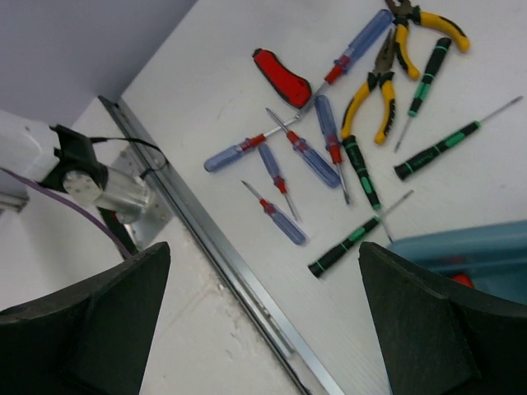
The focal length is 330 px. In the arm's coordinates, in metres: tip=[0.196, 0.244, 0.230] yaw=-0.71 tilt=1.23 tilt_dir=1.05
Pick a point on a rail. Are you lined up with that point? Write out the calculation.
Rail: at (213, 247)
Where the gripper would land if lowered vertically: (371, 286)
Offset right in the image ≈ -0.211 m
Offset up in the image ≈ 0.064 m
Image right, in the arm's axes = (cos(yaw), sin(yaw)) = (cos(-0.71), sin(-0.71)) = (0.758, -0.652)
Image up, in the arm's axes = (-sin(yaw), cos(yaw)) = (0.652, 0.758)
Move = offset right * image right + offset up * image up = -0.211 * (0.758, -0.652) + 0.064 * (0.652, 0.758) = (-0.118, 0.186) m
New position = tip + move = (0.196, 0.244) + (-0.118, 0.186) = (0.078, 0.430) m
Length of the move = sqrt((-0.118)^2 + 0.186^2) = 0.220 m
Lined up (within 0.02 m)? 0.220 >= 0.02, so no
